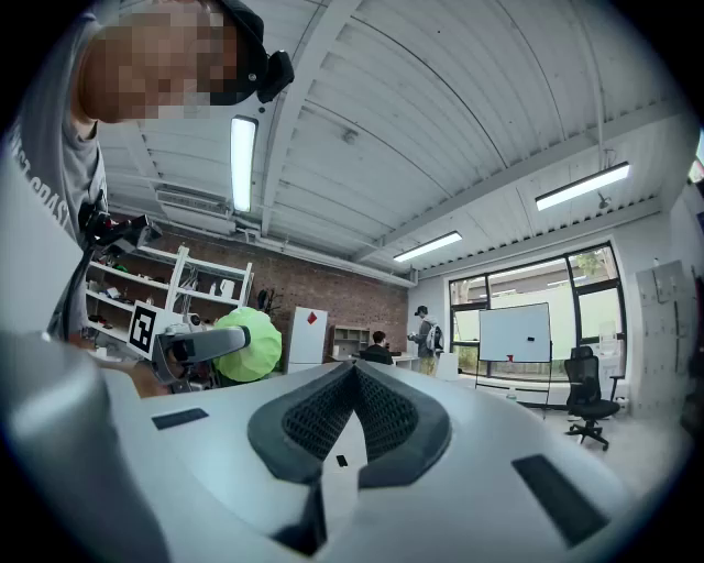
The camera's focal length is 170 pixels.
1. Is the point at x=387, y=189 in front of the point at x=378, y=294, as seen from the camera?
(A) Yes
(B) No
(A)
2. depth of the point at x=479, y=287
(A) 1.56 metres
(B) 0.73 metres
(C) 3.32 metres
(C)
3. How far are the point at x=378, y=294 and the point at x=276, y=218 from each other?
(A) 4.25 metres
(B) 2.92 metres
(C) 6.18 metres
(B)
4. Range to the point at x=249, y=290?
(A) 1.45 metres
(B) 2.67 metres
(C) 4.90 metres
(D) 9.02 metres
(B)
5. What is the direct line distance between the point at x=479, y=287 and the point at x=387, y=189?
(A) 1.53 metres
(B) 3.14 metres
(B)
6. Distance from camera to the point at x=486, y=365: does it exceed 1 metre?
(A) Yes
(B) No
(A)
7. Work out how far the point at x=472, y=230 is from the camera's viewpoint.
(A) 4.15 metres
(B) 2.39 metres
(B)
